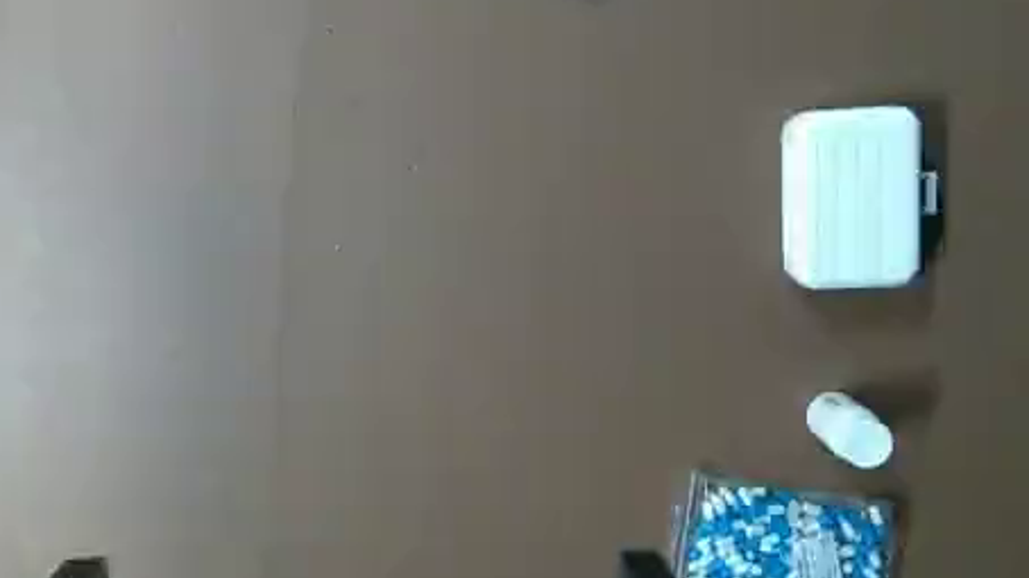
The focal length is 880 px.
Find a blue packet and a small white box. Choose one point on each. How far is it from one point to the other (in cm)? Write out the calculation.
Blue packet: pixel (776, 547), depth ≈ 57.4 cm
Small white box: pixel (857, 193), depth ≈ 51.7 cm
Gap across the image ≈ 23.0 cm
Depth gap = 57.4 − 51.7 = 5.7 cm
Straight-line distance = √(gap across the image² + depth gap²) = √(23.0² + 5.7²) = 23.7 cm
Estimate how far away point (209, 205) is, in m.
0.585
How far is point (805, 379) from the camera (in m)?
0.568
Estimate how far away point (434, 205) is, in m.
0.574
